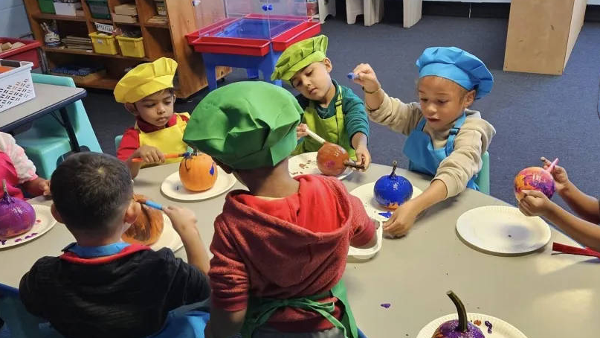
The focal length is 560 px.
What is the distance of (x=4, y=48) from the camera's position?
4.59 metres

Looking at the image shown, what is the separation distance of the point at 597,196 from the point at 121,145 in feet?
7.99

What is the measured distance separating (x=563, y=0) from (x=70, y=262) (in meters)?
4.52

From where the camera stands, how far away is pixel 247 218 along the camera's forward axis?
1.04 meters

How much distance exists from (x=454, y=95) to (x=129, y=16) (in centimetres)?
364

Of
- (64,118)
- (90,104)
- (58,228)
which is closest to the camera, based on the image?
(58,228)

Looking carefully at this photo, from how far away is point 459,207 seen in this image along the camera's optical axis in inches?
64.0

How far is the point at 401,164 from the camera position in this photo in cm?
335

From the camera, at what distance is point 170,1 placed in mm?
4411

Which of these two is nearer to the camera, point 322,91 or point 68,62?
point 322,91

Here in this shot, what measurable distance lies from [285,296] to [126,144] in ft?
4.20

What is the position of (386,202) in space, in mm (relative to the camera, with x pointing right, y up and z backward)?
(254, -97, -1609)

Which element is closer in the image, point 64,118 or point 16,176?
point 16,176

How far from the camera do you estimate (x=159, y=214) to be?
1.59 m

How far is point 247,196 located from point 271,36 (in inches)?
139

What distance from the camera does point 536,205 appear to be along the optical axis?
4.42ft

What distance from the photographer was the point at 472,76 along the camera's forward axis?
1764 millimetres

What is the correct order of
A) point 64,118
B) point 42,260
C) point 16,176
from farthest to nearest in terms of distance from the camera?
point 64,118 > point 16,176 > point 42,260

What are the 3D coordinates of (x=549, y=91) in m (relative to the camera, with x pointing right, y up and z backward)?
(2.03, 0.63, -4.46)

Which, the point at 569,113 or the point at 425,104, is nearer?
the point at 425,104

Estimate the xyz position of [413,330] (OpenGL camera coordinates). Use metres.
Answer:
(0.25, -0.35, -1.18)

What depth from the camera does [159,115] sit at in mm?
2191

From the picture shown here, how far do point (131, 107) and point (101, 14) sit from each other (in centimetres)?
299
